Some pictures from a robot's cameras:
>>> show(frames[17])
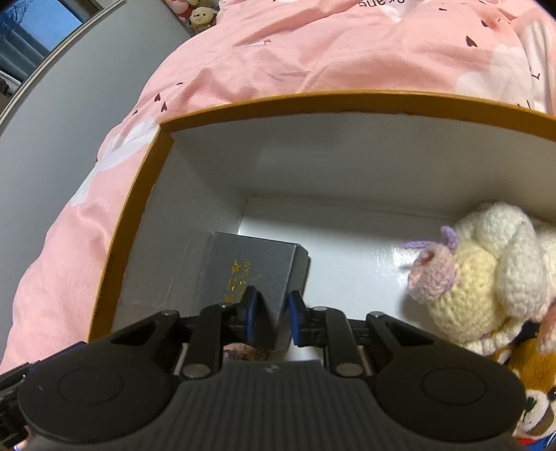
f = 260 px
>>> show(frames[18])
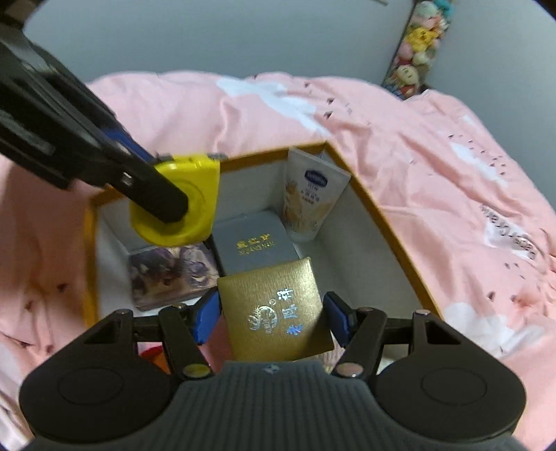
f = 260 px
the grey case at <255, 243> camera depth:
9.7 inches
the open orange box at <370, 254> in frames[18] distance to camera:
8.0 inches
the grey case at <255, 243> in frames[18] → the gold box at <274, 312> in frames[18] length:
5.2 inches
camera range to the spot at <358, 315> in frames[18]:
3.7 inches
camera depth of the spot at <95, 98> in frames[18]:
4.1 inches
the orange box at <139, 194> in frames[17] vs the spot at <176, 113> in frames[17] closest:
The orange box at <139, 194> in frames[17]
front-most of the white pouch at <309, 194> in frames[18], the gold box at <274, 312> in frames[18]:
The gold box
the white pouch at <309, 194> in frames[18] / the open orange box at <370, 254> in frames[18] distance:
3.0 inches
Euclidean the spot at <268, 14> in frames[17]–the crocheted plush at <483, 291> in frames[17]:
19.3 inches
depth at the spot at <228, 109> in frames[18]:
10.8 inches
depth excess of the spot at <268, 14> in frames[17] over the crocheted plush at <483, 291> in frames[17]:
10.0 inches
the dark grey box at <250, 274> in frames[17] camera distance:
5.6 inches
